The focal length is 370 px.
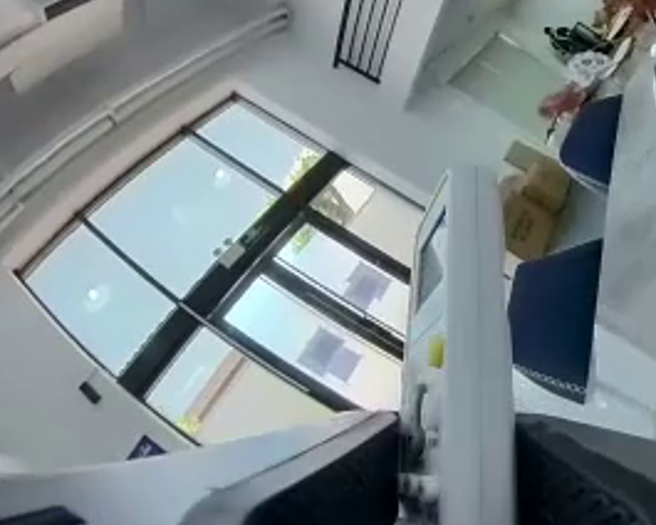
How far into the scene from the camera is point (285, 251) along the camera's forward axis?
13.600 feet

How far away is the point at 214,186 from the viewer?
14.342 ft

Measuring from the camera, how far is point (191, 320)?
3768mm

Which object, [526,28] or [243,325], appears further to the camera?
[526,28]

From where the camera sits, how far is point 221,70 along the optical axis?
4.789 metres

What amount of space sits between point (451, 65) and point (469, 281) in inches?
232.52

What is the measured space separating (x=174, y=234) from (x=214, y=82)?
2.062 meters

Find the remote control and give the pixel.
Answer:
(464, 427)

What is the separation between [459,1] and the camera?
3.760 m

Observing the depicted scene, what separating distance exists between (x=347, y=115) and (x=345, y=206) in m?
1.269

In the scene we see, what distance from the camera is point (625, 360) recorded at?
12.65 inches

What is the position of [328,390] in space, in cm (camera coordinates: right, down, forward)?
(-3.3, 121.9, 359.2)

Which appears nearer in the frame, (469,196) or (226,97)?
(469,196)

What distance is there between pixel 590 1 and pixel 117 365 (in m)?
7.521

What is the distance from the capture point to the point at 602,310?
41.7 centimetres

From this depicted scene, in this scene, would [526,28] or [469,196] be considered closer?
[469,196]

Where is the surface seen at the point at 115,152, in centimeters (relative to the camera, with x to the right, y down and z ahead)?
(-243.2, -116.3, 409.4)

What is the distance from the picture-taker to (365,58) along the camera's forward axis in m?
4.727
